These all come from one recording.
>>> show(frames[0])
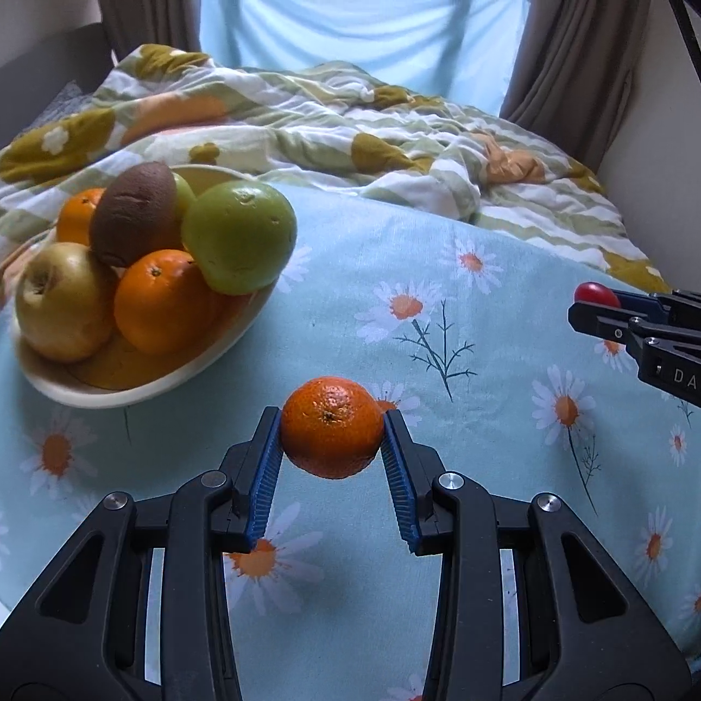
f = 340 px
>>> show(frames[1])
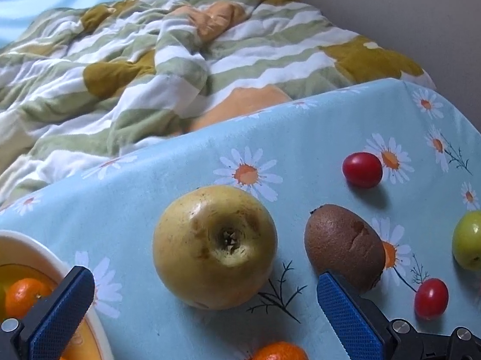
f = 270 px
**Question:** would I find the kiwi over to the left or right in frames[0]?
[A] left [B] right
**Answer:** A

